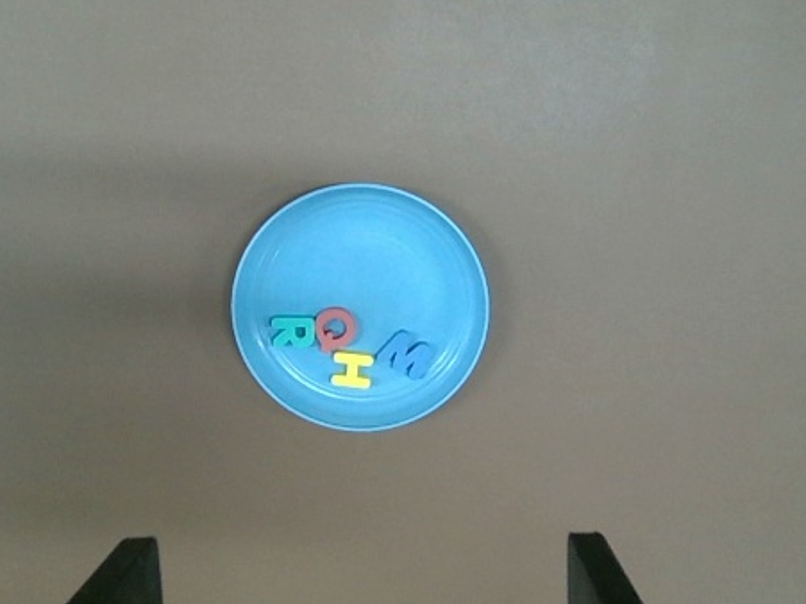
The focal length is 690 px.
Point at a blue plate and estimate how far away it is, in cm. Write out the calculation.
Position in the image: (361, 302)
Opposite edges: (233, 308), (488, 308)
Apparent size = 488 - 233 = 255 px
Real size ≈ 19.7 cm
Distance from the camera = focal length * real size / apparent size = 690 * 19.7 / 255 = 53.3 cm
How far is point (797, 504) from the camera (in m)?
0.610
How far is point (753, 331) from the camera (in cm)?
56.8
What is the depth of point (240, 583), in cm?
61.5
